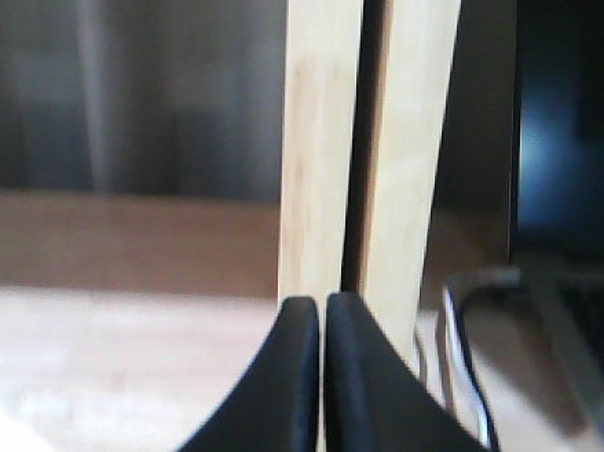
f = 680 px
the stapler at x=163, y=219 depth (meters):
Not in this picture
camera-to-pixel x=475, y=127 distance (meters):
0.56
lens-to-pixel x=443, y=243 distance (meters):
0.46
post pixel:
x=328, y=78
